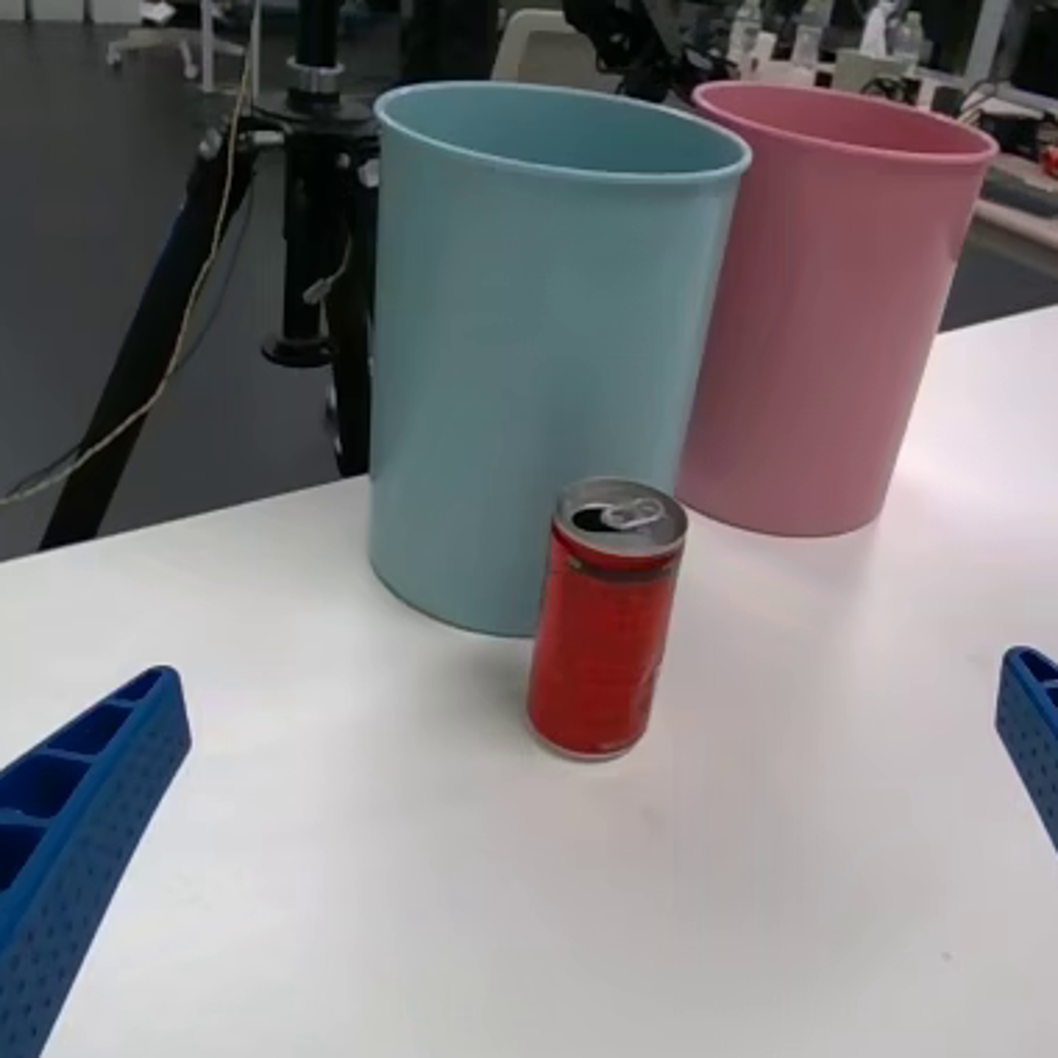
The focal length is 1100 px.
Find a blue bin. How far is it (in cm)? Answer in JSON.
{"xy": [535, 349], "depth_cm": 43.8}
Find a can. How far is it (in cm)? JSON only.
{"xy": [602, 616], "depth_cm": 40.8}
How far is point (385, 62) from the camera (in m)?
6.131
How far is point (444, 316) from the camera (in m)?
0.443
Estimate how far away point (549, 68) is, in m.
2.016
